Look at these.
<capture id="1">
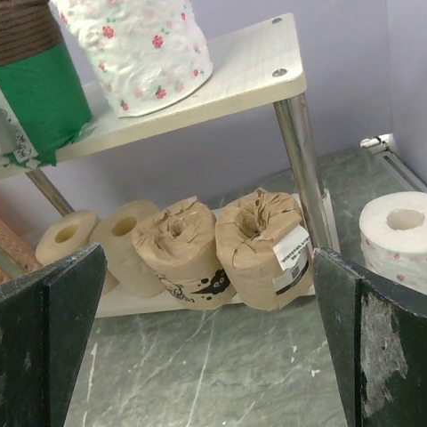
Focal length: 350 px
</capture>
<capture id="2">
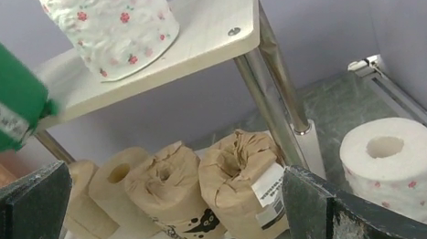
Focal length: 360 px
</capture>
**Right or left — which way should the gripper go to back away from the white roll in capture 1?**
left

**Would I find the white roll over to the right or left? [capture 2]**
right

